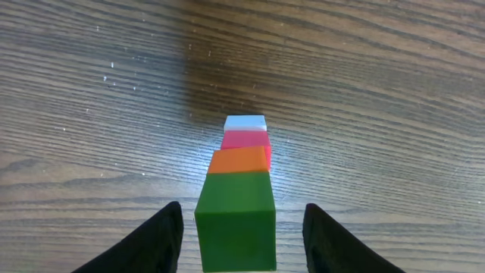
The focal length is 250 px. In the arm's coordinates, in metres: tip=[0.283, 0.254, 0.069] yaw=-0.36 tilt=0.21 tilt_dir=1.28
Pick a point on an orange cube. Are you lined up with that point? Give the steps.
Orange cube: pixel (239, 160)
Spot straight below the gripper: (242, 215)
Error right in the picture ≈ -0.002 m
Error up in the picture ≈ 0.016 m
Picture right, in the arm's axes = (cos(yaw), sin(yaw)) = (cos(-0.36), sin(-0.36)) = (0.936, -0.352)
Picture up, in the arm's axes = (-sin(yaw), cos(yaw)) = (0.352, 0.936)
Move = error right · picture right + error up · picture up = -0.002 · (0.936, -0.352) + 0.016 · (0.352, 0.936) = (0.004, 0.016) m
Target = tip + move = (0.283, 0.254) + (0.004, 0.016) = (0.287, 0.270) m
Length of the move = √(0.004² + 0.016²) = 0.016 m
Lined up (within 0.02 m)? 0.016 < 0.02, so yes
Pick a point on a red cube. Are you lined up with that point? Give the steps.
Red cube: pixel (245, 139)
Spot straight below the gripper: (242, 215)
Error right in the picture ≈ 0.000 m
Error up in the picture ≈ 0.019 m
Picture right, in the arm's axes = (cos(yaw), sin(yaw)) = (cos(-0.36), sin(-0.36)) = (0.936, -0.352)
Picture up, in the arm's axes = (-sin(yaw), cos(yaw)) = (0.352, 0.936)
Move = error right · picture right + error up · picture up = 0.000 · (0.936, -0.352) + 0.019 · (0.352, 0.936) = (0.007, 0.018) m
Target = tip + move = (0.283, 0.254) + (0.007, 0.018) = (0.290, 0.272) m
Length of the move = √(0.007² + 0.018²) = 0.019 m
Lined up (within 0.02 m)? 0.019 < 0.02, so yes
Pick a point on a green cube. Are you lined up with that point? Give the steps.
Green cube: pixel (236, 216)
Spot straight below the gripper: (242, 215)
Error right in the picture ≈ -0.002 m
Error up in the picture ≈ 0.010 m
Picture right, in the arm's axes = (cos(yaw), sin(yaw)) = (cos(-0.36), sin(-0.36)) = (0.936, -0.352)
Picture up, in the arm's axes = (-sin(yaw), cos(yaw)) = (0.352, 0.936)
Move = error right · picture right + error up · picture up = -0.002 · (0.936, -0.352) + 0.010 · (0.352, 0.936) = (0.002, 0.010) m
Target = tip + move = (0.283, 0.254) + (0.002, 0.010) = (0.285, 0.264) m
Length of the move = √(0.002² + 0.010²) = 0.010 m
Lined up (within 0.02 m)? 0.010 < 0.02, so yes
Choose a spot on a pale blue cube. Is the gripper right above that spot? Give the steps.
Pale blue cube: pixel (245, 122)
Spot straight below the gripper: (242, 215)
Error right in the picture ≈ 0.000 m
Error up in the picture ≈ 0.022 m
Picture right, in the arm's axes = (cos(yaw), sin(yaw)) = (cos(-0.36), sin(-0.36)) = (0.936, -0.352)
Picture up, in the arm's axes = (-sin(yaw), cos(yaw)) = (0.352, 0.936)
Move = error right · picture right + error up · picture up = 0.000 · (0.936, -0.352) + 0.022 · (0.352, 0.936) = (0.008, 0.021) m
Target = tip + move = (0.283, 0.254) + (0.008, 0.021) = (0.291, 0.275) m
Length of the move = √(0.008² + 0.021²) = 0.022 m
Lined up (within 0.02 m)? 0.022 ≥ 0.02, so no
